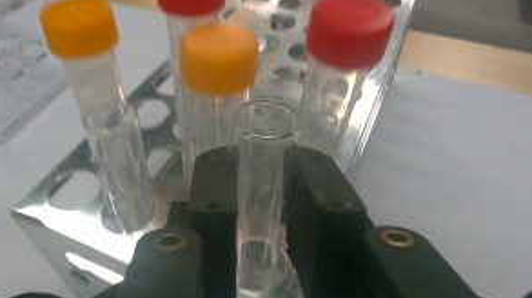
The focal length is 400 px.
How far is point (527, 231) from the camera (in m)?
0.215
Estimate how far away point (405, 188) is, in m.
0.236
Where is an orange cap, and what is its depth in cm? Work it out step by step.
Position in the image: (78, 17)
Edges: (46, 35), (113, 18)
Span in pixels = sqrt((113 - 46)^2 + (35 - 18)^2) = 69 px
Actual span: about 2.0 cm
Depth = focal length * actual span / span in pixels = 400 * 2.0 / 69 = 11.6 cm
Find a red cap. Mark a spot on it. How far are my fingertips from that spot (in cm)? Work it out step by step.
Where the fingertips would meet: pixel (263, 208), depth: about 11.2 cm
Red cap: pixel (351, 17), depth: about 9.7 cm
Forward = object depth - fingertip depth = 9.7 - 11.2 = -1.5 cm
Right of the fingertips: about 2.1 cm
Down from the fingertips: about -4.8 cm
Total distance = sqrt(forward^2 + right^2 + down^2) = sqrt((-1.5)^2 + 2.1^2 + (-4.8)^2) = 5.4 cm
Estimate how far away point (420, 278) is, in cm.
6.3
